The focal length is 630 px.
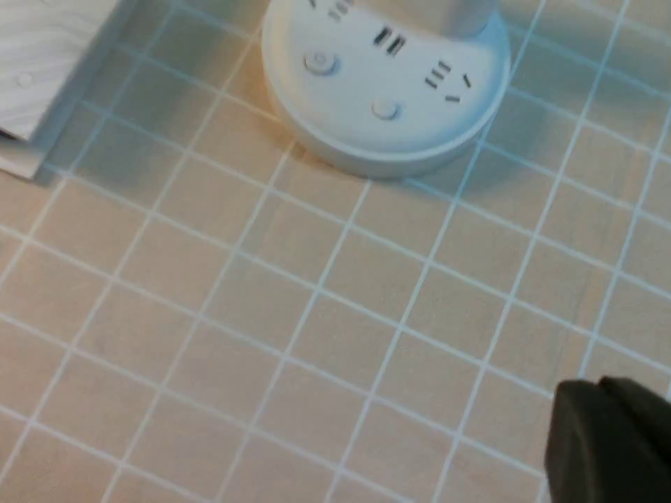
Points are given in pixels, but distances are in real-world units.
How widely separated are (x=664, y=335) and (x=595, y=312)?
39 millimetres

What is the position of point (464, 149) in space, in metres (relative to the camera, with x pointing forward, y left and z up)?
(0.346, -0.071, 0.056)

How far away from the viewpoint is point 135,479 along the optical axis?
0.997 ft

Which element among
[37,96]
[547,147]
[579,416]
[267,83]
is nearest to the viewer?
[579,416]

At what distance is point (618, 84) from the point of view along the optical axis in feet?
1.230

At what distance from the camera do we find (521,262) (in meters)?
0.343

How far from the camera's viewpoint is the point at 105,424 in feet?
1.010

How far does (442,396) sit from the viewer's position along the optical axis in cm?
32.3

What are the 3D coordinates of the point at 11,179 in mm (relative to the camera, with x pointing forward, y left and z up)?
(330, 165, 37)

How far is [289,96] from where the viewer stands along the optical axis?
32.5 cm

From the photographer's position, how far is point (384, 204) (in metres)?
0.344

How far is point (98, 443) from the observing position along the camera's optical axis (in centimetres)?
30.6

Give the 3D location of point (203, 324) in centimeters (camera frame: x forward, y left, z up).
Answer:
(32.1, 6.6, -3.7)

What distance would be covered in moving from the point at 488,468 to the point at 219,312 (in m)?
0.157

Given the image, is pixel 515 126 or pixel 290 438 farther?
pixel 515 126

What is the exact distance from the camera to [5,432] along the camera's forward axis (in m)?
0.304

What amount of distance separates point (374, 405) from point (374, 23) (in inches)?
7.87

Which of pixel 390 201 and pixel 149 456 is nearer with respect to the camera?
pixel 149 456

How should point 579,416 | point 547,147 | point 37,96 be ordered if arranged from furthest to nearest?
point 547,147 > point 37,96 > point 579,416

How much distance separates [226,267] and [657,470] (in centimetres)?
26.4

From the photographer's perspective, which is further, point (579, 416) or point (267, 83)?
point (267, 83)

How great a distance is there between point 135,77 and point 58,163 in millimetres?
62

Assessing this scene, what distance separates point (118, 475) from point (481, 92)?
26.3 centimetres
